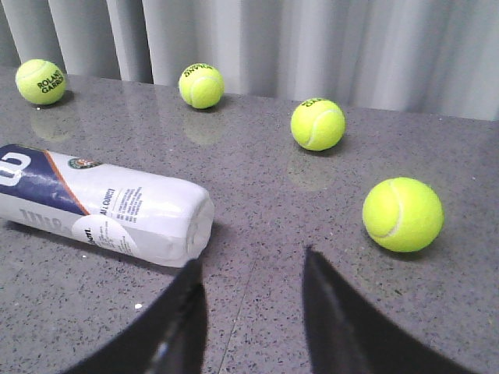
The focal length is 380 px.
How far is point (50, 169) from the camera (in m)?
0.321
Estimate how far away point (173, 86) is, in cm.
68.3
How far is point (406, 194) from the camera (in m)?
0.326
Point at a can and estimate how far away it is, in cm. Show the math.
Location: (110, 206)
Endpoints: (93, 244), (111, 164)
Apparent size = √((111 - 93)² + (244 - 164)²) = 82 px
Actual size ≈ 6.8 cm
Depth = focal length × actual size / apparent size = 380 × 6.8 / 82 = 31.5 cm
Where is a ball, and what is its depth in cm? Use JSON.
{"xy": [403, 214], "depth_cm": 32.0}
